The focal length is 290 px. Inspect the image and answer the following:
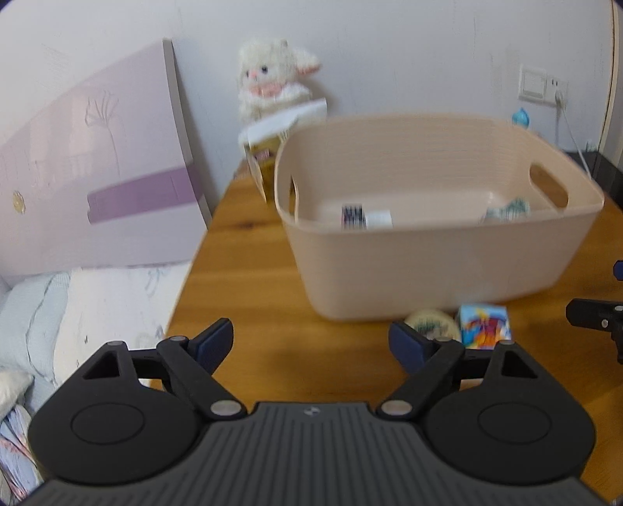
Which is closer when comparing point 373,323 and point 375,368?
point 375,368

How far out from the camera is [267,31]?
0.45m

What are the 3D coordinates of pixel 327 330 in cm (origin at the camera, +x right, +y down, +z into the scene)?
(1.3, 6.7, 25.2)

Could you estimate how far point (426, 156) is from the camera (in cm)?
32.8

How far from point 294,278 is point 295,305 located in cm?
3.5

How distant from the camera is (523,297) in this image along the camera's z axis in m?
0.24

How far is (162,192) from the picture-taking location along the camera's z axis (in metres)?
0.60

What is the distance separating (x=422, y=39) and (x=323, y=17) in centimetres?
20.8

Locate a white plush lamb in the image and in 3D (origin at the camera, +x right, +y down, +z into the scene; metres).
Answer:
[273,77], at (-0.068, -0.308, 0.433)

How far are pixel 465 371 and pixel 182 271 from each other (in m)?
0.73

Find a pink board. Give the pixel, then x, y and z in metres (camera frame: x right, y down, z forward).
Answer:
[97, 174], at (-0.546, -0.204, 0.570)

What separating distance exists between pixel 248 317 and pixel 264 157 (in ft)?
0.72

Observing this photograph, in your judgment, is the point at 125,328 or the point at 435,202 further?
the point at 125,328

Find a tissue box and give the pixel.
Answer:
(269, 155)

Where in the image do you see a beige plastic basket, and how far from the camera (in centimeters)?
(428, 264), 18.1 centimeters

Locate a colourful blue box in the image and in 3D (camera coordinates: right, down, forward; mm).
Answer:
(485, 325), at (142, 58, 204)

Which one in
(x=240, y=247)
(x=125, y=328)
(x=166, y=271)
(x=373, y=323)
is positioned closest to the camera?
(x=373, y=323)

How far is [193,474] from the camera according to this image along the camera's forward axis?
3.8cm

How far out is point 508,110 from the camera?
1.719 ft

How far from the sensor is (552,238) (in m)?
0.16

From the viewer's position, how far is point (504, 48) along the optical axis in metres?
0.42

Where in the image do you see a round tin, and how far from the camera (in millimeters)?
(430,323), 218 millimeters

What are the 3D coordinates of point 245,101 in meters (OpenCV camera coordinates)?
(-0.121, -0.277, 0.461)
